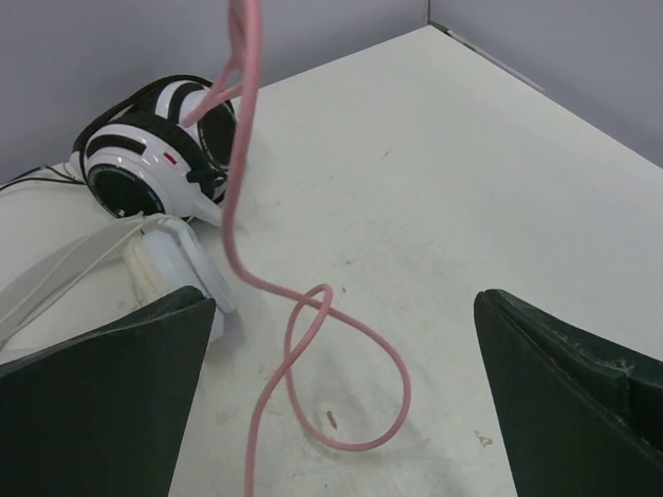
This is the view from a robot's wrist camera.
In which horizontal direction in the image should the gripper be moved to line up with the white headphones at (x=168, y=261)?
left

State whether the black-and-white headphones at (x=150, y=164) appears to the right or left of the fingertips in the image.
left

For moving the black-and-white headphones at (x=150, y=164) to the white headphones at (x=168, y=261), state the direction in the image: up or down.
down

